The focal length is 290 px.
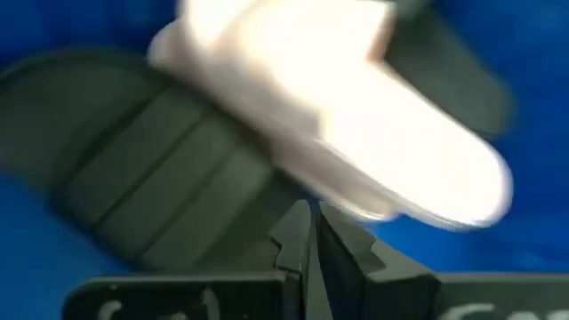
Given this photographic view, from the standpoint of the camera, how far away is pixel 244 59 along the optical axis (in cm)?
15.7

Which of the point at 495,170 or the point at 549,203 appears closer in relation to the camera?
the point at 495,170

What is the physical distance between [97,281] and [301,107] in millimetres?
134

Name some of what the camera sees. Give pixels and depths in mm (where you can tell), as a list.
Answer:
- black slide (161, 179)
- pink slide (356, 133): 166 mm

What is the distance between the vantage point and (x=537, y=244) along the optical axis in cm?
28.3

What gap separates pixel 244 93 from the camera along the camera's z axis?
0.170 metres

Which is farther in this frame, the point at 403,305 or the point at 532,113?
the point at 532,113

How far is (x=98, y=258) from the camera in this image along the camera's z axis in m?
0.199

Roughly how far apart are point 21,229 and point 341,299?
21.8 centimetres

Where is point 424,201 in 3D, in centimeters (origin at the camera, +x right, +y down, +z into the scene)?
(8.2, 2.3, 17.1)

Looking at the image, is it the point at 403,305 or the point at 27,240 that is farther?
the point at 27,240

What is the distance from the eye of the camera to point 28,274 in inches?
7.18

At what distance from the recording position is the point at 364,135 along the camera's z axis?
169 millimetres

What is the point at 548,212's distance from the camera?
277 mm

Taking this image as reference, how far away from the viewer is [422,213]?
173mm

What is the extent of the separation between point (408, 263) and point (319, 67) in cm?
12.4

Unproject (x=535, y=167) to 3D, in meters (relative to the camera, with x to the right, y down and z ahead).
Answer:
(0.237, 0.005, 0.272)

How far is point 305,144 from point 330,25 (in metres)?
0.070
